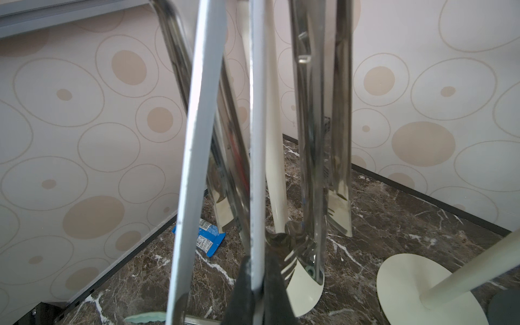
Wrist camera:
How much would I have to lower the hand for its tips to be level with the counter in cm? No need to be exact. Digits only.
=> 29
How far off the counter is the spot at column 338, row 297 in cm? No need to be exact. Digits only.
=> 0
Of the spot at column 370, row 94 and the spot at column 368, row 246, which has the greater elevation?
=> spot at column 370, row 94
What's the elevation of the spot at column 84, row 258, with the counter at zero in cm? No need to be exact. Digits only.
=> 2
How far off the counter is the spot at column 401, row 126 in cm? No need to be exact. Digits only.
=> 12
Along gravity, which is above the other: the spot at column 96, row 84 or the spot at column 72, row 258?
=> spot at column 96, row 84
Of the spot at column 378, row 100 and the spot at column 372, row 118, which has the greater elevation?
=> spot at column 378, row 100
